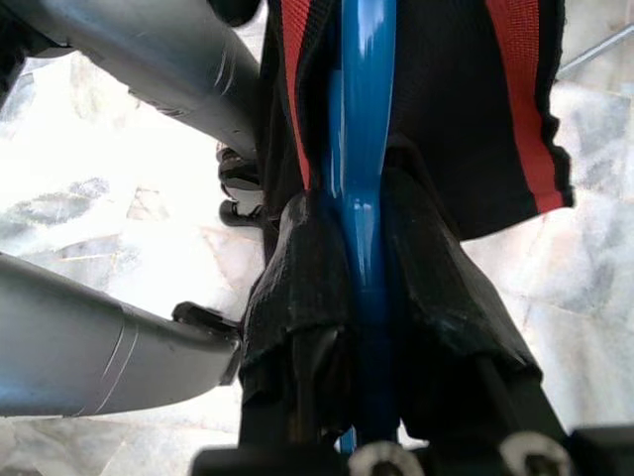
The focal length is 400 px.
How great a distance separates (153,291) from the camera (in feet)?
2.69

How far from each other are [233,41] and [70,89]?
848 millimetres

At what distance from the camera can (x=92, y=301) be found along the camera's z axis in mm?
289

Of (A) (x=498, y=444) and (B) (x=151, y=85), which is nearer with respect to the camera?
(A) (x=498, y=444)

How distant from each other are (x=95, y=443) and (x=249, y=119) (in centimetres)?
73.1

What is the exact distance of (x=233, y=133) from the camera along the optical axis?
1.212 feet

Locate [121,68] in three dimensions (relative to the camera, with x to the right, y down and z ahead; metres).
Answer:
(-0.138, -0.116, 0.285)

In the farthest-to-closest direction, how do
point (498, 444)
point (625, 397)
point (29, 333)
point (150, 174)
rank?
1. point (150, 174)
2. point (625, 397)
3. point (29, 333)
4. point (498, 444)

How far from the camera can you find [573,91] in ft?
2.96

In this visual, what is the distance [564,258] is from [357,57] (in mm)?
902

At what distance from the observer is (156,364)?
33.2 cm

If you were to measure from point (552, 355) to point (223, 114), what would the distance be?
29.73 inches

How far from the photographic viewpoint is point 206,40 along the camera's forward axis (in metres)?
0.29

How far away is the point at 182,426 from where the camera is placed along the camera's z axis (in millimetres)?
752

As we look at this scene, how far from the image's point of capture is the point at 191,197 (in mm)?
886

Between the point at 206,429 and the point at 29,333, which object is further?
the point at 206,429

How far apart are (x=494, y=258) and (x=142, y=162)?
31.27 inches

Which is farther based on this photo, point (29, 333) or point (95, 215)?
point (95, 215)

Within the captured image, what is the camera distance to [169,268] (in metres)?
0.84

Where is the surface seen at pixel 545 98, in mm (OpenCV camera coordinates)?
(72, -42, 125)

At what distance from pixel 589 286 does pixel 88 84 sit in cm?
119.3

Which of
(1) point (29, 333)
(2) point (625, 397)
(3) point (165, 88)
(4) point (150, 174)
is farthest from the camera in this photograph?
(4) point (150, 174)

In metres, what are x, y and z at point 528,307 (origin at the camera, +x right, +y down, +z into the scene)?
(0.420, 0.148, 0.787)
